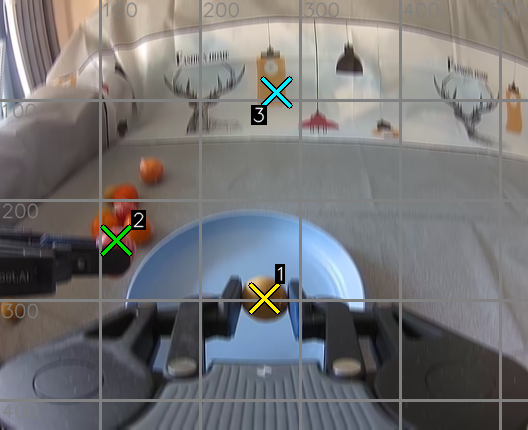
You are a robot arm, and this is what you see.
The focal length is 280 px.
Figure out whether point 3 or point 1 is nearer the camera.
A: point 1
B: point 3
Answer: A
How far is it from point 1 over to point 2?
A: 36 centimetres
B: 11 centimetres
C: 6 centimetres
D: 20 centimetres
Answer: B
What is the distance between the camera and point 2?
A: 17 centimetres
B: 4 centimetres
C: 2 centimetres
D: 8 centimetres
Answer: A
